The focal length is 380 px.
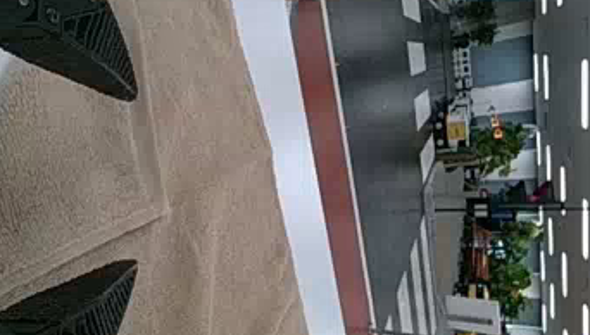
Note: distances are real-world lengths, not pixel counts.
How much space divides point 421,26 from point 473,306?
5451 millimetres

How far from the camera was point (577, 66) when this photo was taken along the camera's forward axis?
7664mm

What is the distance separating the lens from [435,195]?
692.4cm

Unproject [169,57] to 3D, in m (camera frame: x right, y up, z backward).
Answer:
(-0.103, 0.090, -0.305)

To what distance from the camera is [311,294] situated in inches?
19.89

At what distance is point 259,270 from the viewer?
0.381 meters

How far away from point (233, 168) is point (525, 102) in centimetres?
1482.7

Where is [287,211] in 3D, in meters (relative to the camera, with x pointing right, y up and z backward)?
(-0.010, -0.055, -0.468)

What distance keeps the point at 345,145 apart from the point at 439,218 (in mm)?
5078

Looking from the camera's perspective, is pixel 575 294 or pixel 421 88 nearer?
pixel 421 88

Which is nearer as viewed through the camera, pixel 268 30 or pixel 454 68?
pixel 268 30

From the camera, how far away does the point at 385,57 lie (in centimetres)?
477.9

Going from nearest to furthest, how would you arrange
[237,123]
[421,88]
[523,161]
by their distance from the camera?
[237,123] → [421,88] → [523,161]

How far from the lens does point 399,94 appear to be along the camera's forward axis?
533.3 centimetres

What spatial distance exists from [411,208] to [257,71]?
5390mm

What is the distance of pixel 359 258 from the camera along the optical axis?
3.301m

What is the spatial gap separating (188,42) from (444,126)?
8.867 metres

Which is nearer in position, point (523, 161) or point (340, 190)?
point (340, 190)

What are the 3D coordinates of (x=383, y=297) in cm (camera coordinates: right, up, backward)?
(91.9, -135.2, -386.9)

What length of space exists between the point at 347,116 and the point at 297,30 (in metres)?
1.035

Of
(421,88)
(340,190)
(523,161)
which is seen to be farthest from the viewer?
(523,161)

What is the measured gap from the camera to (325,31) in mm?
2932

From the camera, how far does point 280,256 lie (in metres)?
0.414
